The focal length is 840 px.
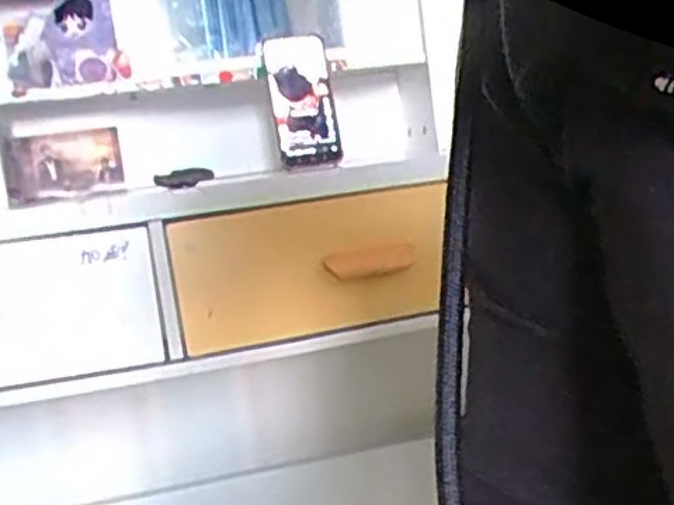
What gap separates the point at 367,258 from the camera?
2.622 ft

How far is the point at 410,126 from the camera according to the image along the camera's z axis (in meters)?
1.149

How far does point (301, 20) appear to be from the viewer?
0.989 meters

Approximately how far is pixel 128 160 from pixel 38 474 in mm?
437

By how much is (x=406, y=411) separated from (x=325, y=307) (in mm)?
512

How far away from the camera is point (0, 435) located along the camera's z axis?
1.077m

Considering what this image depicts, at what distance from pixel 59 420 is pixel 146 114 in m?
0.420

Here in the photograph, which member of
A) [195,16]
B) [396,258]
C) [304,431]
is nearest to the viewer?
[396,258]

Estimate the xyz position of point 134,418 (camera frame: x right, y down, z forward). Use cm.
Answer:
(-28.5, 23.4, 117.3)

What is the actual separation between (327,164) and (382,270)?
0.238m

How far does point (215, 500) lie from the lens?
45.46 inches

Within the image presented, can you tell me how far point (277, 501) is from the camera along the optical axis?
118.1 centimetres

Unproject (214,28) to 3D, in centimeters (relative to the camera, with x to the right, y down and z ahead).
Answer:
(-14.3, -26.1, 97.6)

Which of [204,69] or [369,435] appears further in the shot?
[369,435]

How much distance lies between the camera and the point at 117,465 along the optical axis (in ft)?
3.881

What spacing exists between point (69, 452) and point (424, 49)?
2.325 ft

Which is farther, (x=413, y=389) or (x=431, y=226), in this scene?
(x=413, y=389)

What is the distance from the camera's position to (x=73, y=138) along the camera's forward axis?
1056mm

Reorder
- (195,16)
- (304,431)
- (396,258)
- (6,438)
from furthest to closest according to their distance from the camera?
1. (304,431)
2. (6,438)
3. (195,16)
4. (396,258)

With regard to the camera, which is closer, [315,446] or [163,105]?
[163,105]

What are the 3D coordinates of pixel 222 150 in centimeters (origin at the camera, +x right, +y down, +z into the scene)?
(-14.5, -12.9, 106.0)

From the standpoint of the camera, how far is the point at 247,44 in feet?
3.246

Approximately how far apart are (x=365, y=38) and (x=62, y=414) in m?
0.628
